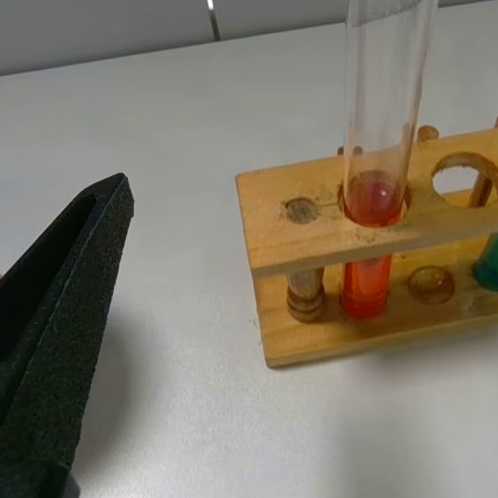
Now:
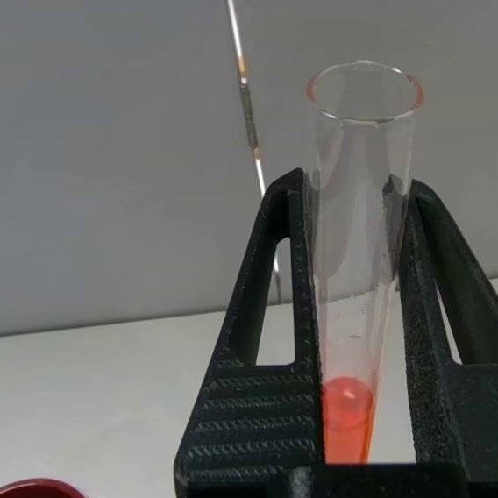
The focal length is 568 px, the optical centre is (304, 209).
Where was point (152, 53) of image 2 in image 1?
out of view
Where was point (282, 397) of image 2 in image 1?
on the gripper
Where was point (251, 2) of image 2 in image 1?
out of view
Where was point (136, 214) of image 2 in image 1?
out of view
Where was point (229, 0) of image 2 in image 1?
out of view
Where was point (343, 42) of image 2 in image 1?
out of view
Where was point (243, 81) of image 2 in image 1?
out of view
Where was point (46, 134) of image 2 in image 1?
out of view
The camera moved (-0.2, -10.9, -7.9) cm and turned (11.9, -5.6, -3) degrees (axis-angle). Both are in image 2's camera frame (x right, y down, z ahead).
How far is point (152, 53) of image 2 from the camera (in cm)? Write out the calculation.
In image 1: out of view, so can't triangulate
Depth by eye ~ 31.1 cm
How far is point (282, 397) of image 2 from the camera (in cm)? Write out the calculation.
In image 1: it moves with the camera, so can't triangulate
Depth by eye ~ 7.8 cm
